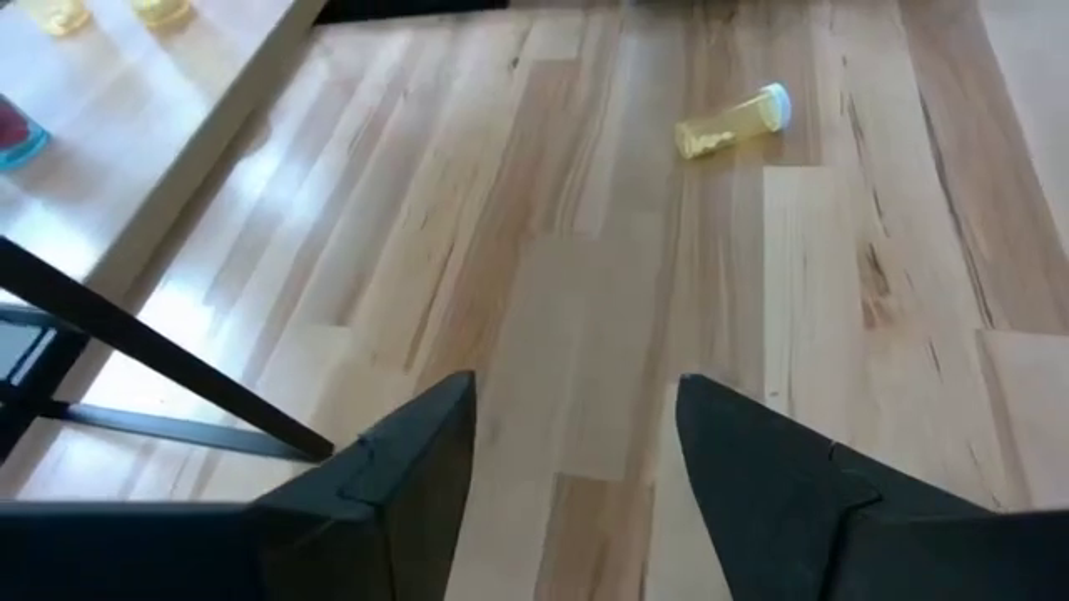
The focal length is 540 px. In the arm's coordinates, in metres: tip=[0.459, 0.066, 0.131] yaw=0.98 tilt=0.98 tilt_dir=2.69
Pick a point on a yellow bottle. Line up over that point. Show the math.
Yellow bottle: at (759, 116)
Going straight down, the gripper lands at: (633, 541)
Error right in the picture ~ 0.097 m
Error up in the picture ~ 0.223 m
Picture right, in the arm's axes = (cos(yaw), sin(yaw)) = (cos(0.98), sin(0.98)) = (0.557, 0.830)
Picture up, in the arm's axes = (-sin(yaw), cos(yaw)) = (-0.830, 0.557)
Move = error right * picture right + error up * picture up = 0.097 * (0.557, 0.830) + 0.223 * (-0.830, 0.557) = (-0.131, 0.205) m
Goal = tip + move = (0.459, 0.066) + (-0.131, 0.205) = (0.328, 0.271) m
Length of the move = sqrt((-0.131)**2 + 0.205**2) = 0.243 m
Lined up before moving (within 0.02 m)? 0.243 >= 0.02, so no
